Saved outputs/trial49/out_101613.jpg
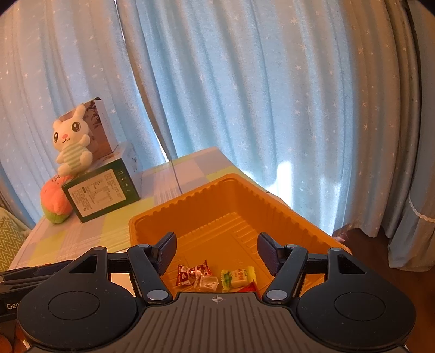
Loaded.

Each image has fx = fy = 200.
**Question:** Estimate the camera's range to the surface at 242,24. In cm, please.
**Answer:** 52.9 cm

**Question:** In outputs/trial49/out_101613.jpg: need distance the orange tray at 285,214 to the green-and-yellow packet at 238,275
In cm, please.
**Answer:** 10.1 cm

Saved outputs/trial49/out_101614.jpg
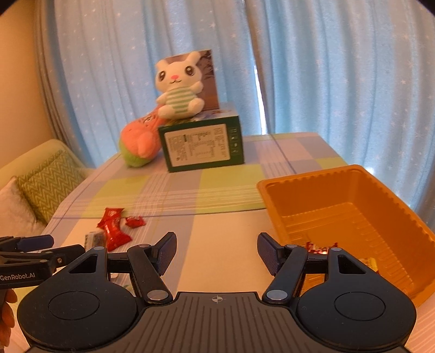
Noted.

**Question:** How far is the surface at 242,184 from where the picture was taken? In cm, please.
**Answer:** 43.3 cm

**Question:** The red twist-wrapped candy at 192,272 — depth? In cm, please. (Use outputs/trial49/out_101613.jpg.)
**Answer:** 26.4 cm

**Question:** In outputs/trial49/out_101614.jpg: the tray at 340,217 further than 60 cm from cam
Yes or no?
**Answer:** No

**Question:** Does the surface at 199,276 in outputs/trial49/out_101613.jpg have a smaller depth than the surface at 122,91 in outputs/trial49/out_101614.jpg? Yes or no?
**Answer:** Yes

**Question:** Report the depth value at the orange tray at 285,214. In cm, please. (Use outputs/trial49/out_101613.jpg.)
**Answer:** 25.1 cm

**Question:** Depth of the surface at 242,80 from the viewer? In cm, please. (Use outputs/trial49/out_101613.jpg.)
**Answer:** 65.3 cm

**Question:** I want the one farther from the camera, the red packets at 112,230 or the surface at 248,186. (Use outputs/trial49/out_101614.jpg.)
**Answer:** The surface at 248,186

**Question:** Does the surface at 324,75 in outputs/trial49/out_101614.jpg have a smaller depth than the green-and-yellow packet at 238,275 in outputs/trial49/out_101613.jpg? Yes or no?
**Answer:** No

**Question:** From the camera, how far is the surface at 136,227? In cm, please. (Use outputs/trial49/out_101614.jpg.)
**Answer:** 36.5 cm

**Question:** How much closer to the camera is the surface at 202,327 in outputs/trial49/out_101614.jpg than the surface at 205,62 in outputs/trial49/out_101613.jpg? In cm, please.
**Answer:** 57.6 cm

